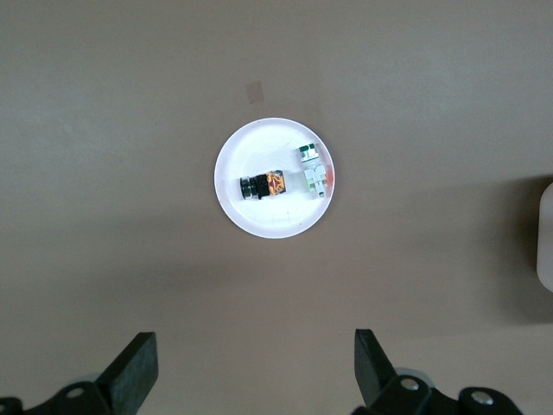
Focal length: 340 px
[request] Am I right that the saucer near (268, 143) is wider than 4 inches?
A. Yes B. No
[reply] A
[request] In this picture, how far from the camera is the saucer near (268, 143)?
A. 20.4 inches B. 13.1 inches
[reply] A
